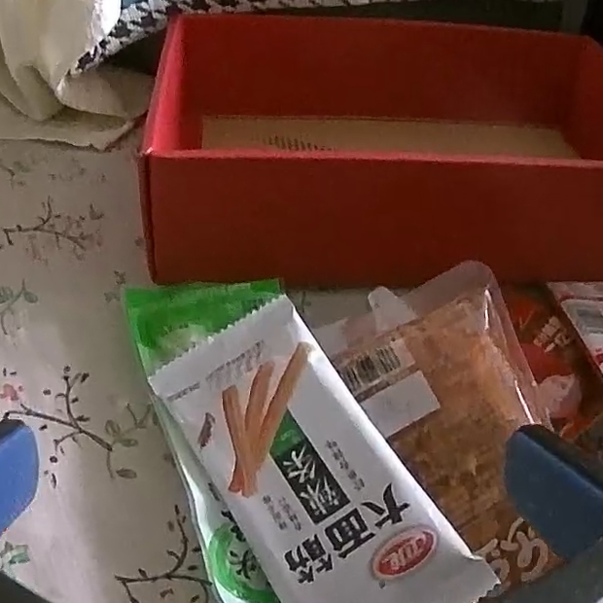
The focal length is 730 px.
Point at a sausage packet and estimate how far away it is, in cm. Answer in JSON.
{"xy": [350, 540], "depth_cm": 22.1}
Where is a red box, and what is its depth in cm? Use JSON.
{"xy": [425, 159], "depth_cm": 29.5}
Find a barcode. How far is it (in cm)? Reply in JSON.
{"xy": [593, 325], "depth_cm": 29.7}
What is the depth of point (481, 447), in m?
0.24
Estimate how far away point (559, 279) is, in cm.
35.2
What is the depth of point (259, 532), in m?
0.23
